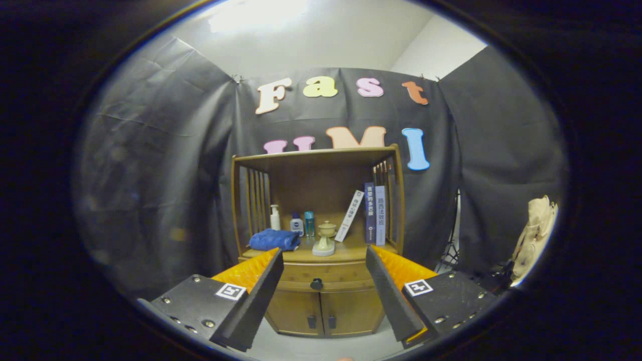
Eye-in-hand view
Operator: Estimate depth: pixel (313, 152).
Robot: Looks like 49.0 cm.
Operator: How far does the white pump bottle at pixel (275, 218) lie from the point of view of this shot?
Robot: Somewhere near 73.5 cm.
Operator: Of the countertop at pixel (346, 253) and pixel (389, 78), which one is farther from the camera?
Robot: Pixel (389, 78), it's more distant.
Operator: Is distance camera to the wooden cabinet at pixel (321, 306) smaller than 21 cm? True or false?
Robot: false
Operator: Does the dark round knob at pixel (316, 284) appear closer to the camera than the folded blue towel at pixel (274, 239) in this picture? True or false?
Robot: true
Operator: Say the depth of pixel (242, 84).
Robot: Estimated at 100.6 cm.
